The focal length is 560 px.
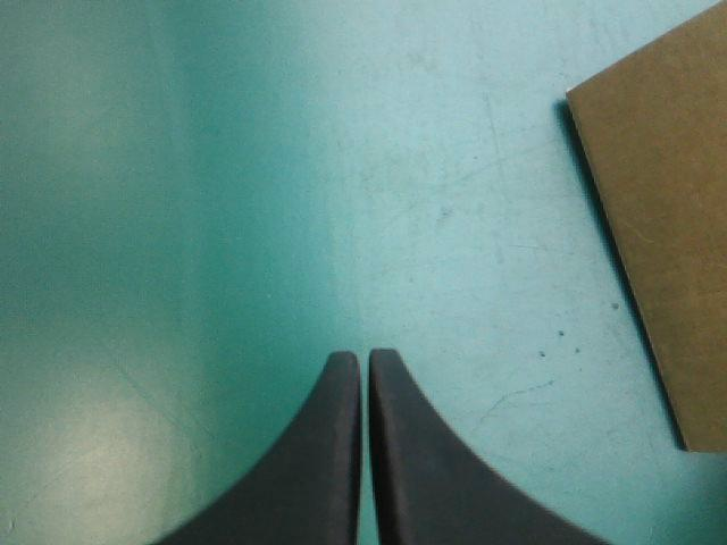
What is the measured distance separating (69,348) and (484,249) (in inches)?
7.82

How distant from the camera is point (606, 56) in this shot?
0.301 metres

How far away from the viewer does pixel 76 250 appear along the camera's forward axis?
0.871 ft

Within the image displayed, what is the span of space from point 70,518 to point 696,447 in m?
0.276

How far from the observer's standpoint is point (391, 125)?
28.7 cm

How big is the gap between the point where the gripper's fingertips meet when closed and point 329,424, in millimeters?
34

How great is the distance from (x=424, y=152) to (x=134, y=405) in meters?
0.182

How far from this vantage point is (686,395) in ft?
0.832

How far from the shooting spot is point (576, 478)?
0.257 meters

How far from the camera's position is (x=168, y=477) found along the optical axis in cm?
24.8

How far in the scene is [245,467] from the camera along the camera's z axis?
25.1cm

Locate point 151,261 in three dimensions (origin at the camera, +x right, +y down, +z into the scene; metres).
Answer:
(-0.098, 0.008, 0.266)

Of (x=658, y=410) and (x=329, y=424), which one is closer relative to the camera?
(x=329, y=424)

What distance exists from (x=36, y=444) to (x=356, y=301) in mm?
153

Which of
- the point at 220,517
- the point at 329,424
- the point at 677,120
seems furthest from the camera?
the point at 677,120

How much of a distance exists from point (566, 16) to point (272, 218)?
0.191 m

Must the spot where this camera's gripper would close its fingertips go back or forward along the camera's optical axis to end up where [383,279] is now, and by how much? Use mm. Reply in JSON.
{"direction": "forward", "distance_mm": 151}

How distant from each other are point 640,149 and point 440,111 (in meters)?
0.095

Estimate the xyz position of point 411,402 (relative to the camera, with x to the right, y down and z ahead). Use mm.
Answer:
(9, 26, 93)

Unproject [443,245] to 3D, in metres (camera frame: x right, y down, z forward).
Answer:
(0.042, 0.001, 0.276)

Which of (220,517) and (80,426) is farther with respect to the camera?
(80,426)

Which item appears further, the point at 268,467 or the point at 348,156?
the point at 348,156

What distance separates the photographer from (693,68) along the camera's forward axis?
218mm

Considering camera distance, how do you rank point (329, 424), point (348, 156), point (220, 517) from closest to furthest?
point (220, 517) < point (329, 424) < point (348, 156)

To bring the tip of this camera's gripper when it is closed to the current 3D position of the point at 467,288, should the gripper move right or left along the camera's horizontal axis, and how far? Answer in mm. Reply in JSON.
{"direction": "right", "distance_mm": 51}

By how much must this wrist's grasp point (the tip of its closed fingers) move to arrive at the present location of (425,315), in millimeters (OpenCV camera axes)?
(30, 2, 148)

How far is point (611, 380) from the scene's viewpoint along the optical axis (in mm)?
267
